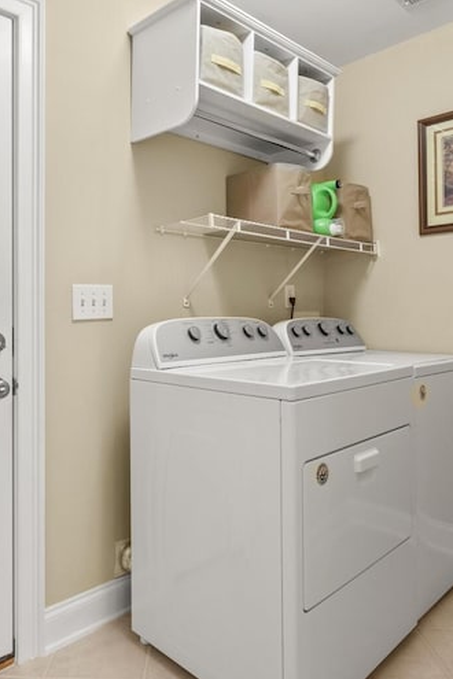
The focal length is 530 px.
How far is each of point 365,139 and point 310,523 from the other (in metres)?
2.10

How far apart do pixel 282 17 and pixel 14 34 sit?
1.34m

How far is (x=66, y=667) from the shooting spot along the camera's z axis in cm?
168

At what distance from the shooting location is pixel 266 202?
2.24m

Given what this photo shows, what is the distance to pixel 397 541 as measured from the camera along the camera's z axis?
69.7 inches

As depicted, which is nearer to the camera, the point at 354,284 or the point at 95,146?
the point at 95,146

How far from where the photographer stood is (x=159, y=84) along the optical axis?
1.81 m

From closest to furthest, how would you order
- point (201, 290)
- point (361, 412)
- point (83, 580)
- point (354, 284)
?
point (361, 412), point (83, 580), point (201, 290), point (354, 284)

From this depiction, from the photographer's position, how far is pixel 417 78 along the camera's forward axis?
2.57m

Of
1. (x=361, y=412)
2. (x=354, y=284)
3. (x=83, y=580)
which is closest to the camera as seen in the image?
(x=361, y=412)

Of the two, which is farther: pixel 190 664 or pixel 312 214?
pixel 312 214

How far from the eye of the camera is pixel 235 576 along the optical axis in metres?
1.46

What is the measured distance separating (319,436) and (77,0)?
1645 millimetres

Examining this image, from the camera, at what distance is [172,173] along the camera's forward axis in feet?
6.91

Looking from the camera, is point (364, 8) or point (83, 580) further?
point (364, 8)

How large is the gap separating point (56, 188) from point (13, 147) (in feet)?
0.62

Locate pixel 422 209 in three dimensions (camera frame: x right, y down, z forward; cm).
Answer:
(91, -63, 260)

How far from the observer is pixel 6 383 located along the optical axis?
5.24 ft

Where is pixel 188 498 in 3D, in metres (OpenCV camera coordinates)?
(-0.12, 0.46, 1.58)

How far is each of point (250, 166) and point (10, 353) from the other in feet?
4.79

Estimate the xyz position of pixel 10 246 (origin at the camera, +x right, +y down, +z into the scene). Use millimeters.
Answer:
(-685, -298, 1584)

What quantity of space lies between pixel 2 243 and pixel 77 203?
0.32 meters

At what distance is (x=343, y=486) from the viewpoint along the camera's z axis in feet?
4.89
